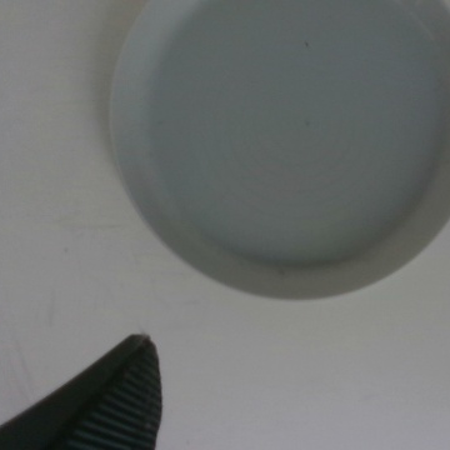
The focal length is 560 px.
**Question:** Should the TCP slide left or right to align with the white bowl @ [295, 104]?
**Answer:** Left.

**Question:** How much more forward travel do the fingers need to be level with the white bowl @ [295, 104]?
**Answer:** 20.4cm.

